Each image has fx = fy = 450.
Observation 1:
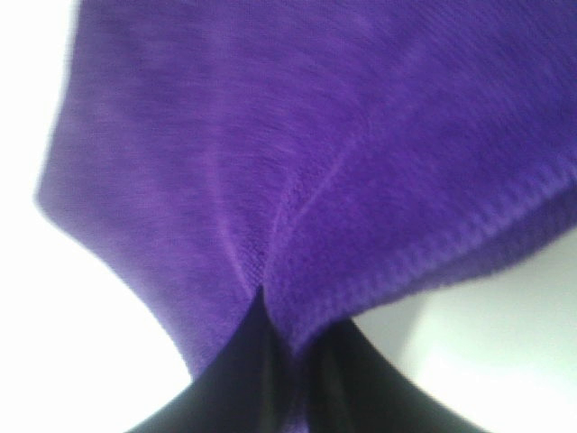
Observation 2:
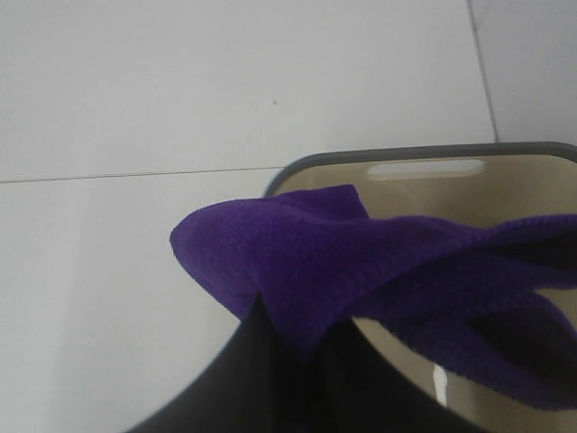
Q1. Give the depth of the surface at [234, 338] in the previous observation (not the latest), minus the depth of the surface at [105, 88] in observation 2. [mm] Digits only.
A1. -511

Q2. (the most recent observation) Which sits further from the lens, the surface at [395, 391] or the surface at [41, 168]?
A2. surface at [41, 168]

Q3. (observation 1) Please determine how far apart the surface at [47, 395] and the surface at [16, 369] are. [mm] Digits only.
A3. 27

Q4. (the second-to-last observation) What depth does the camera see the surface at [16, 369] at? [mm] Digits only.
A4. 272

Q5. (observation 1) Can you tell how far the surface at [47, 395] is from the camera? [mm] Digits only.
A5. 263

